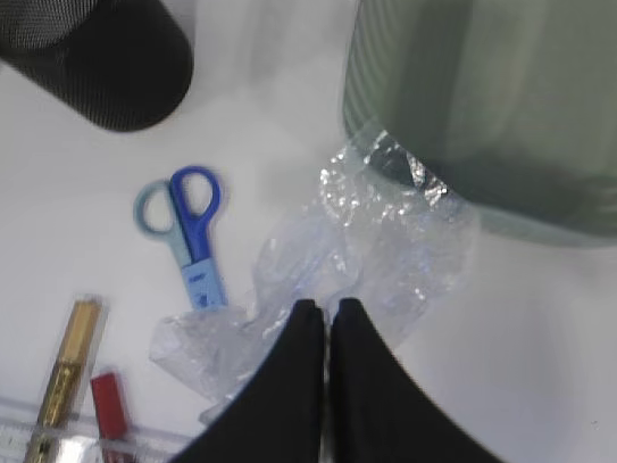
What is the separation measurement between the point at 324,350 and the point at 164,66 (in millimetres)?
248

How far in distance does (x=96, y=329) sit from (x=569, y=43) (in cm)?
31.5

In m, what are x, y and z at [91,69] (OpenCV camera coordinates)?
(-0.105, -0.078, 0.271)

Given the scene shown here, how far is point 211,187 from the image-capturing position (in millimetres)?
326

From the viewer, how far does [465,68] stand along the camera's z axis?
315 mm

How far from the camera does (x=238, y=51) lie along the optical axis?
0.343 metres

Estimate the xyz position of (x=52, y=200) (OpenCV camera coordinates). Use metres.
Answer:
(-0.155, -0.019, 0.347)

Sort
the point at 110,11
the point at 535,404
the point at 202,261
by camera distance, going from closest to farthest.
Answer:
the point at 110,11
the point at 535,404
the point at 202,261

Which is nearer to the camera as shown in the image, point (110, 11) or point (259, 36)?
point (110, 11)

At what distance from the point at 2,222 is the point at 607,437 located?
35.8 cm

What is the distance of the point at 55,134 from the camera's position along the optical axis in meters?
0.353

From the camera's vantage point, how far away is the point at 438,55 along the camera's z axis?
0.319m

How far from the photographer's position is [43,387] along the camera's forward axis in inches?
12.95

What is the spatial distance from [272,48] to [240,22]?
2.8cm

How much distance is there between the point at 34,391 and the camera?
1.081 ft

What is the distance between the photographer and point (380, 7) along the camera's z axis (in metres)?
0.264

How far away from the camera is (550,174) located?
30.0 cm

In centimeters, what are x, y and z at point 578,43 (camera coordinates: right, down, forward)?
(15.3, -10.6, 30.7)

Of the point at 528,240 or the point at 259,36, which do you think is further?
the point at 259,36

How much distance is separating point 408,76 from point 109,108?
6.69 inches

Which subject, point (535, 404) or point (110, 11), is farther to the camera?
point (535, 404)

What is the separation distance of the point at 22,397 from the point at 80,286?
0.223ft

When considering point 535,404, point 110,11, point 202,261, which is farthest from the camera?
point 202,261
